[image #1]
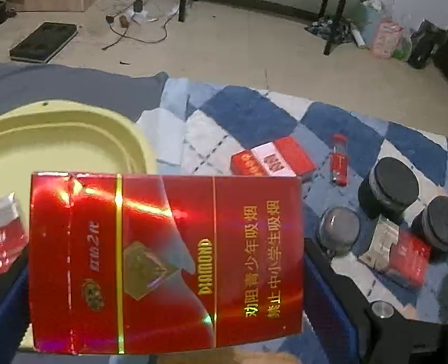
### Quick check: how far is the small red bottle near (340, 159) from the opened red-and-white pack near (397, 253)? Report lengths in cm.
14.2 centimeters

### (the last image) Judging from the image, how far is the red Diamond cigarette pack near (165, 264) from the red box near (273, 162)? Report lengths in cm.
28.5 centimeters

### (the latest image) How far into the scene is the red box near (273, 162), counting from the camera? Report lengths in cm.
36.1 centimeters

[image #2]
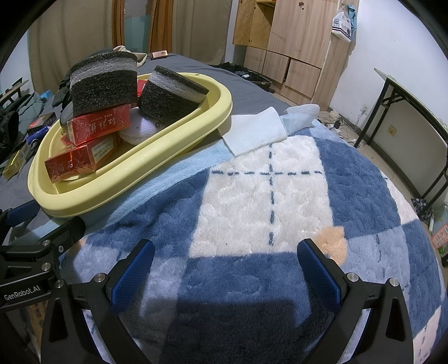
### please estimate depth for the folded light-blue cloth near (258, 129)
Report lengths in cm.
17.1 centimeters

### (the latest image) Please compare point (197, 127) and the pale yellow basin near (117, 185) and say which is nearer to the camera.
The pale yellow basin near (117, 185)

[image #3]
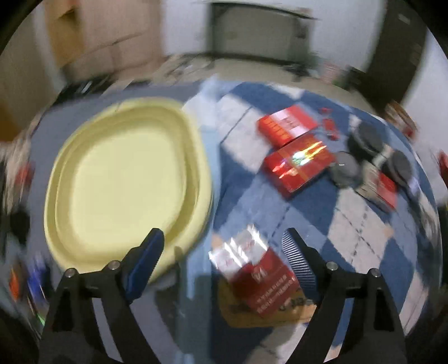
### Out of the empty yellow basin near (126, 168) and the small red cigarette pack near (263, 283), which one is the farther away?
The empty yellow basin

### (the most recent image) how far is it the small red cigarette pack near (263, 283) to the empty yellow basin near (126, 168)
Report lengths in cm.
23.0 centimeters

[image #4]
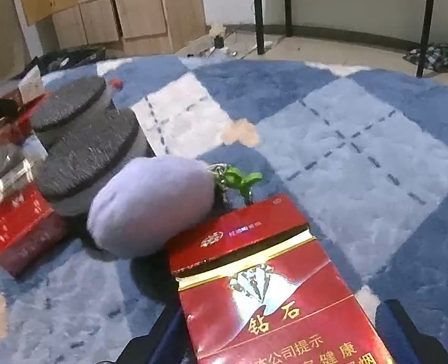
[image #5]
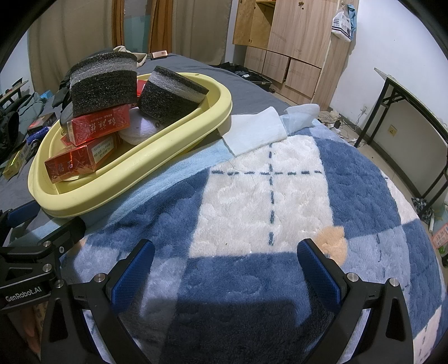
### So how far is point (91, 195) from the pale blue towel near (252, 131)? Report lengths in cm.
15.5 centimeters

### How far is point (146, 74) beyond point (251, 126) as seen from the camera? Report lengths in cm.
8.1 centimeters

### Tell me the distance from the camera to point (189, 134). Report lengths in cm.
15.5 centimeters

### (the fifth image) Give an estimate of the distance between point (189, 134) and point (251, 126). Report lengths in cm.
6.4 centimeters

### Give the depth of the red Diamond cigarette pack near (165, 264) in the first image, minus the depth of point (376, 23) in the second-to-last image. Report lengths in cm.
-153.9 centimeters

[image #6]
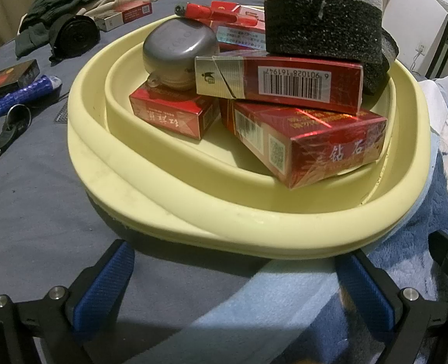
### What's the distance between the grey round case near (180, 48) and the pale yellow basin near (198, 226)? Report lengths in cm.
9.6 centimeters

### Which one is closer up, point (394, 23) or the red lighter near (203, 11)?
The red lighter near (203, 11)

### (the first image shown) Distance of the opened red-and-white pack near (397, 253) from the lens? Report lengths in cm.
31.6 centimeters

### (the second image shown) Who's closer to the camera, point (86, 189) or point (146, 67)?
Point (86, 189)

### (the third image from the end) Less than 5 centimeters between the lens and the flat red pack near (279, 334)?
No

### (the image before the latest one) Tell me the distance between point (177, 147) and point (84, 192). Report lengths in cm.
9.0 centimeters

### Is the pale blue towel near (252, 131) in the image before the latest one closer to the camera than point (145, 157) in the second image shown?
No

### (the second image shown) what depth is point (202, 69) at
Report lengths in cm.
35.3 centimeters

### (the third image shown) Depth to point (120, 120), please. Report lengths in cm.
23.2 centimeters

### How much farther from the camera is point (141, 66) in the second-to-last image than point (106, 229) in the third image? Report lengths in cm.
22.6 centimeters

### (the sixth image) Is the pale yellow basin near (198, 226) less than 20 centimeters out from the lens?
Yes

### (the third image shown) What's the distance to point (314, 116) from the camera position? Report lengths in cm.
26.4 centimeters

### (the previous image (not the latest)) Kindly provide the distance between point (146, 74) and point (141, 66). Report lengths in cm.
26.5 centimeters

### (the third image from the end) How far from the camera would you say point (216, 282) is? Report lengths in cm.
10.8 centimeters

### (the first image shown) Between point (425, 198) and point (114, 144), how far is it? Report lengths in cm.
41.5 centimeters

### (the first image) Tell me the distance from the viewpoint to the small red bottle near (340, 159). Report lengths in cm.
40.0 centimeters

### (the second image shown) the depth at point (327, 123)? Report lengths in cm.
152.7 centimeters

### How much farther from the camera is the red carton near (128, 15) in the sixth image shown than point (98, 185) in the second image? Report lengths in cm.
16.8 centimeters

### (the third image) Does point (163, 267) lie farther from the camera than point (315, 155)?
No

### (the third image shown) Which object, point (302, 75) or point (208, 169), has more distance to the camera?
Point (302, 75)

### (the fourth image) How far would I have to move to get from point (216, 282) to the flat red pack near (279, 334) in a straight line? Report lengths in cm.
2.9 centimeters

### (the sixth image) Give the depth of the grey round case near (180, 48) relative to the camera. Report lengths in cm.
11.4 centimeters

